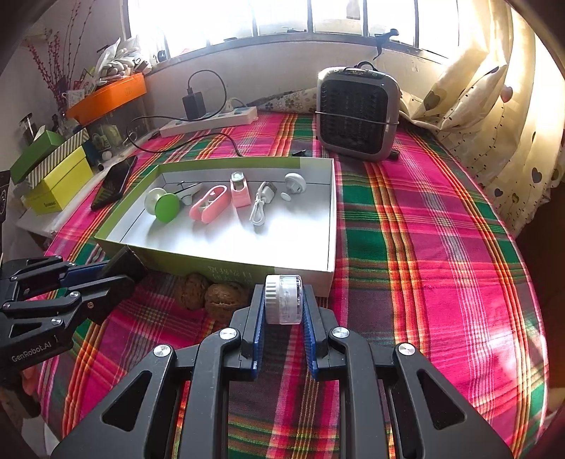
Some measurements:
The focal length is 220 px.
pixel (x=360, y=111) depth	239 mm.
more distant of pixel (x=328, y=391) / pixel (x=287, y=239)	Pixel (x=287, y=239).
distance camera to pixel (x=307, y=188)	246 mm.
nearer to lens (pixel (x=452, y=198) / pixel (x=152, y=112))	Pixel (x=452, y=198).
